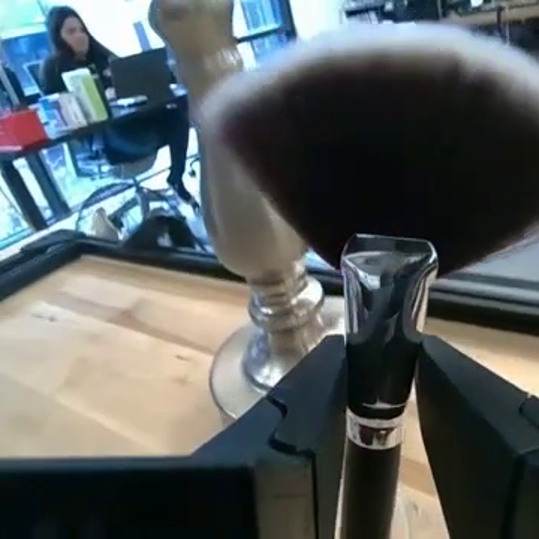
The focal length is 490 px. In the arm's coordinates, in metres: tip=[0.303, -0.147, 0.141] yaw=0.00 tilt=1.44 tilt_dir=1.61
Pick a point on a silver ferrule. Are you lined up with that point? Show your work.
Silver ferrule: at (390, 264)
Spot straight below the gripper: (387, 353)
Gap right in the image ≈ 0.005 m
Gap up in the image ≈ -0.004 m
Image right, in the arm's axes = (cos(yaw), sin(yaw)) = (cos(0.00), sin(0.00)) = (1.000, 0.000)
Image up, in the arm's axes = (-sin(yaw), cos(yaw)) = (0.000, 1.000)
Move = gap right * image right + gap up * image up = 0.005 * (1.000, 0.000) + (-0.004) * (0.000, 1.000) = (0.005, -0.004) m
Goal = tip + move = (0.303, -0.147) + (0.005, -0.004) = (0.308, -0.151) m
Distance to move = sqrt(0.005^2 + (-0.004)^2) = 0.006 m
Lined up (within 0.02 m)? 0.006 < 0.02, so yes
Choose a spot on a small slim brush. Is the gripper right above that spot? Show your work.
Small slim brush: at (403, 132)
Spot straight below the gripper: (387, 353)
Gap right in the image ≈ 0.014 m
Gap up in the image ≈ 0.012 m
Image right, in the arm's axes = (cos(yaw), sin(yaw)) = (cos(0.00), sin(0.00)) = (1.000, 0.000)
Image up, in the arm's axes = (-sin(yaw), cos(yaw)) = (0.000, 1.000)
Move = gap right * image right + gap up * image up = 0.014 * (1.000, 0.000) + 0.012 * (0.000, 1.000) = (0.014, 0.012) m
Goal = tip + move = (0.303, -0.147) + (0.014, 0.012) = (0.317, -0.135) m
Distance to move = sqrt(0.014^2 + 0.012^2) = 0.018 m
Lined up (within 0.02 m)? 0.018 < 0.02, so yes
